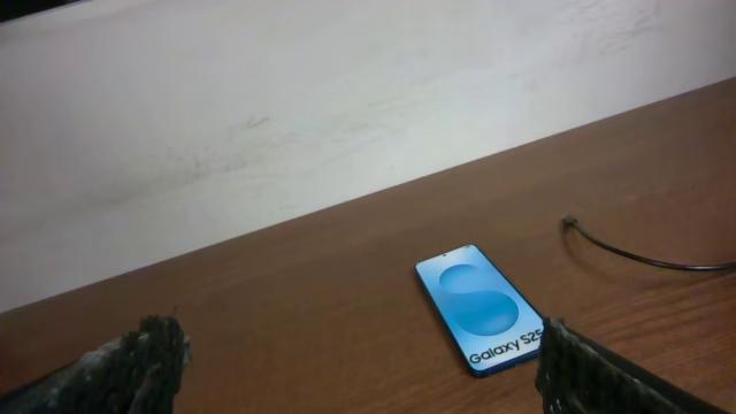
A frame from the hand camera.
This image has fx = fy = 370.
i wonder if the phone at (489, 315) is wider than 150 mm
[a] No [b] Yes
[a] No

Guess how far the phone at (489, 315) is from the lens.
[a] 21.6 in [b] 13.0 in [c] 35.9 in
[b] 13.0 in

